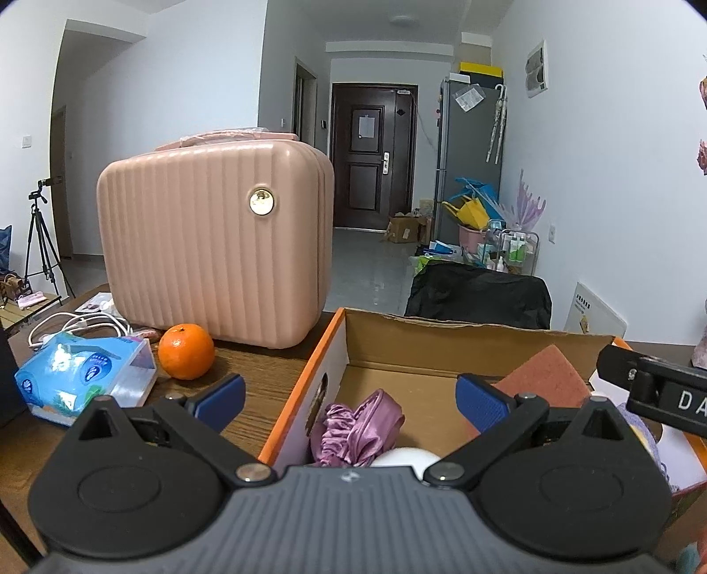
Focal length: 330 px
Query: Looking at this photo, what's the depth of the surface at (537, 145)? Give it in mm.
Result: 1658 millimetres
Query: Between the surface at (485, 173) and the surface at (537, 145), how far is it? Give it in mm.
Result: 875 millimetres
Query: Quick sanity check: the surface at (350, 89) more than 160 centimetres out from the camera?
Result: yes
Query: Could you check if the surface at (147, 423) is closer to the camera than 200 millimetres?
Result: yes
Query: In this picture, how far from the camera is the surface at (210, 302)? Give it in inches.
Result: 13.9 inches
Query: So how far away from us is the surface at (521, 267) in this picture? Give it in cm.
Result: 174.0 centimetres
